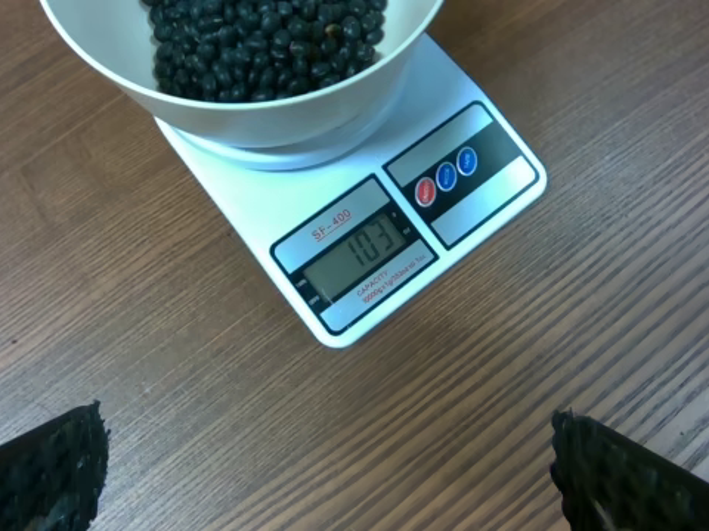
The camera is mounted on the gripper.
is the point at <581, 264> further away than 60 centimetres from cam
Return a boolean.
False

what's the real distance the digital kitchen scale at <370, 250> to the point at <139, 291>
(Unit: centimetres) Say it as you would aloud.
Twelve centimetres.

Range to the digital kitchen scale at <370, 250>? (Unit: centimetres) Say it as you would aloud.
Twenty-four centimetres.

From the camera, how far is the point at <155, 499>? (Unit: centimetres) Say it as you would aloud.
Twenty-three centimetres.

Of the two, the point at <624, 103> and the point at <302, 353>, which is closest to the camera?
The point at <302, 353>.

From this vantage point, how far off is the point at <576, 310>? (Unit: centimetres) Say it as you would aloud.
Twenty-six centimetres.

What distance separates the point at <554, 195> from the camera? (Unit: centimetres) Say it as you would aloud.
Twenty-eight centimetres.

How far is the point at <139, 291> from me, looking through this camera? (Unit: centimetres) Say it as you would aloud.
Twenty-five centimetres.

